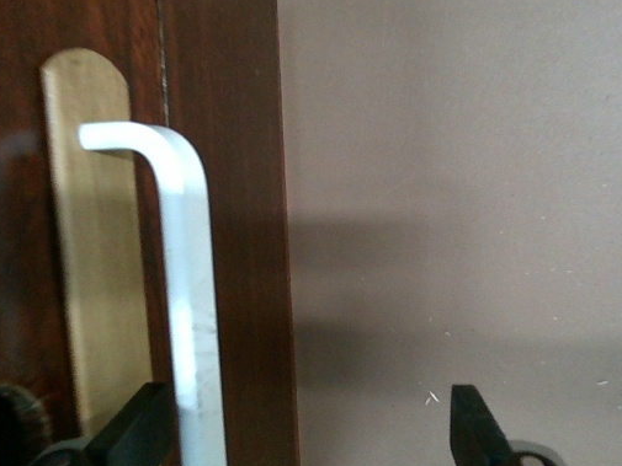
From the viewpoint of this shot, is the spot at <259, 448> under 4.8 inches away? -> No
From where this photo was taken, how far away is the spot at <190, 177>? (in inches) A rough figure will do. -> 5 inches
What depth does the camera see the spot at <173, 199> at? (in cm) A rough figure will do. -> 13 centimeters
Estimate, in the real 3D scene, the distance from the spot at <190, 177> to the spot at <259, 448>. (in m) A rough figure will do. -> 0.17 meters
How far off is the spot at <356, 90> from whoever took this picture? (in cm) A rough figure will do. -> 26 centimeters
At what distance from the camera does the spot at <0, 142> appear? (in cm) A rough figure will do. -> 12 centimeters
